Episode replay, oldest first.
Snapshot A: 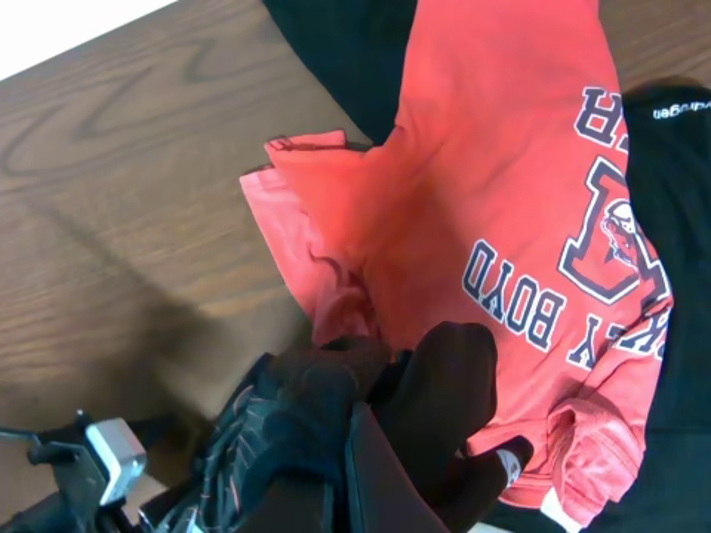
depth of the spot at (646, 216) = 394 mm
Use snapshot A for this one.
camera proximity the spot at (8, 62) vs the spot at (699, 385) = the spot at (699, 385)
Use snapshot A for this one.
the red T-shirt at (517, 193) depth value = 404 mm
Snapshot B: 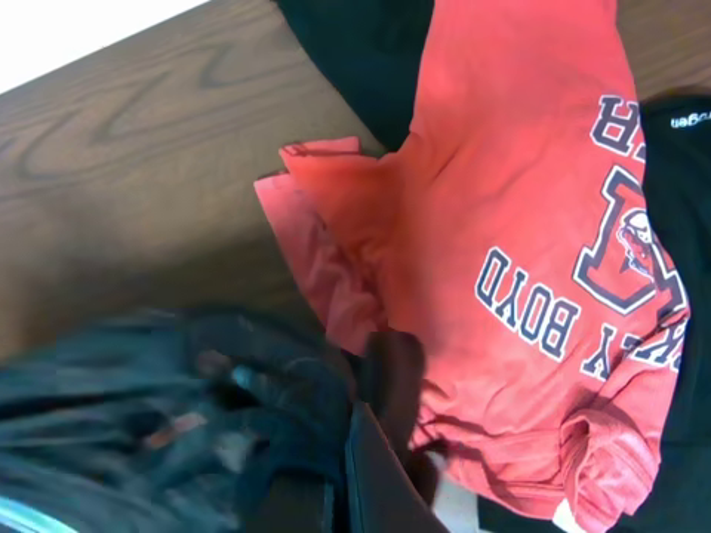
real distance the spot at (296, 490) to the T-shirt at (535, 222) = 377 mm
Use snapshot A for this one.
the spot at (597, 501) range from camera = 365 mm
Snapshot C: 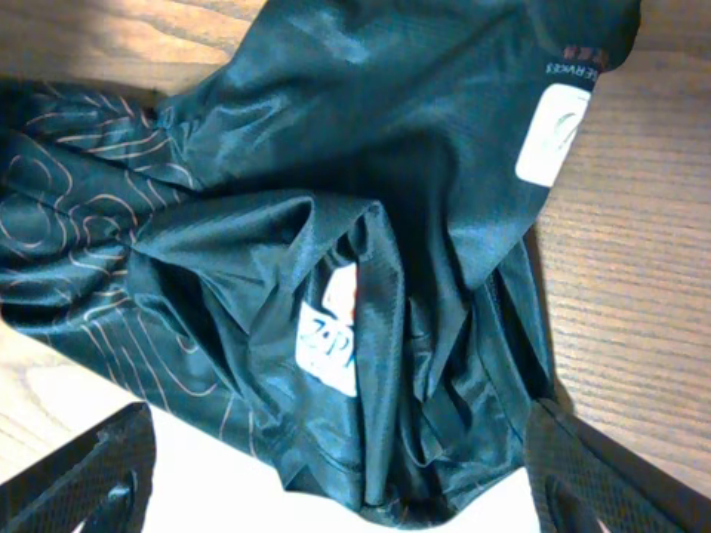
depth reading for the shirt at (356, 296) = 189 mm
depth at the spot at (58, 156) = 278 mm
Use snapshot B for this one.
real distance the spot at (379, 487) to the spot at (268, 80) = 484 mm
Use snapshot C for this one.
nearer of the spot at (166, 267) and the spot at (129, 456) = the spot at (129, 456)
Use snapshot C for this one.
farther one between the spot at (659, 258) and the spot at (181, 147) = the spot at (181, 147)
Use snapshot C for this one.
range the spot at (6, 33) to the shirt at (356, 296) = 288 mm
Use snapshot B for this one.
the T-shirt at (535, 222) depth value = 400 mm
